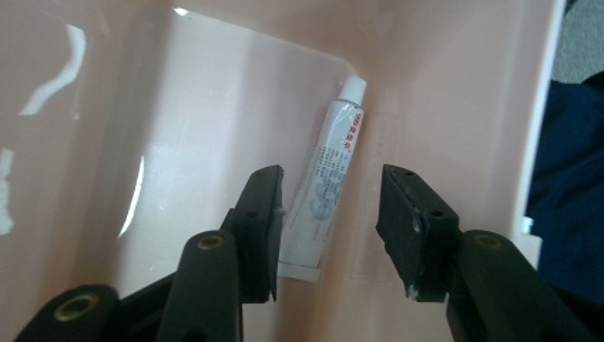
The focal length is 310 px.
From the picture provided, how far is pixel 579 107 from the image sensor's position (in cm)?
29.4

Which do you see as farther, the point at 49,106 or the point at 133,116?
the point at 133,116

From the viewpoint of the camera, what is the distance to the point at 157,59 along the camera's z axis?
0.577ft

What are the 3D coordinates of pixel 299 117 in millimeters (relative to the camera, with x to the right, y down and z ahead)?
(-2, -34, 198)

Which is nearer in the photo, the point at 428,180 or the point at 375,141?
the point at 428,180

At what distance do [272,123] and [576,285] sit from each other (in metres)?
0.284

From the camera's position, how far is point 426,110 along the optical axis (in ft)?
0.449

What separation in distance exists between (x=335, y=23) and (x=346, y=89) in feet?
0.124

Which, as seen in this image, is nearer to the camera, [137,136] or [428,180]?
[428,180]

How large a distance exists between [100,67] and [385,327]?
19.5cm

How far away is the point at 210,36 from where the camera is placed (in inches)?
7.21

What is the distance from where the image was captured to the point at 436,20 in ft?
0.434

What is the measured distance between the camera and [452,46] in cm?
12.6

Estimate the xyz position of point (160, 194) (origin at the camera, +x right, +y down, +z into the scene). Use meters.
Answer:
(-0.082, 0.013, 0.178)

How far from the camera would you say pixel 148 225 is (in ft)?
0.581

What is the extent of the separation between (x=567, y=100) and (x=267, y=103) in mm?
299

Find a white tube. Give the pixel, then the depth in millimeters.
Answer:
(324, 187), 187 millimeters

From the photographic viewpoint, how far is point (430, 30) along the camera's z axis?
0.136m
